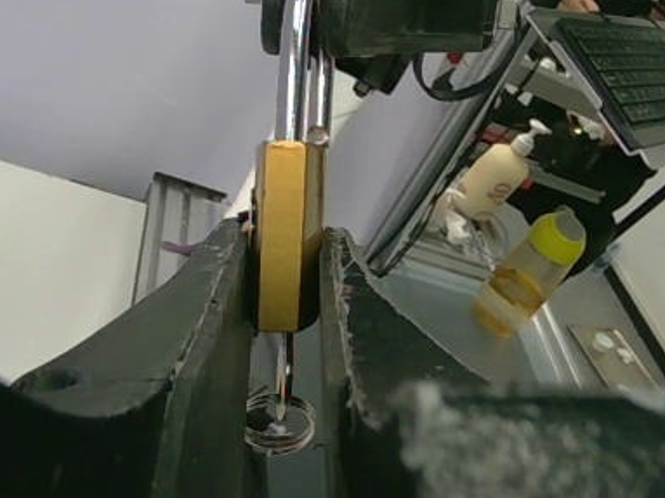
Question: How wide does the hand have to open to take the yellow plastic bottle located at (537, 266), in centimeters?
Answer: 7.2 cm

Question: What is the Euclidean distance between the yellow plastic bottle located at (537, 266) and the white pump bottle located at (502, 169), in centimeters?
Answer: 29.8 cm

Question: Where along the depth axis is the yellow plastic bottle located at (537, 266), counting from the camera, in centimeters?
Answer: 92.8 cm

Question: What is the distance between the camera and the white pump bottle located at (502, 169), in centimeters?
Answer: 120.1 cm

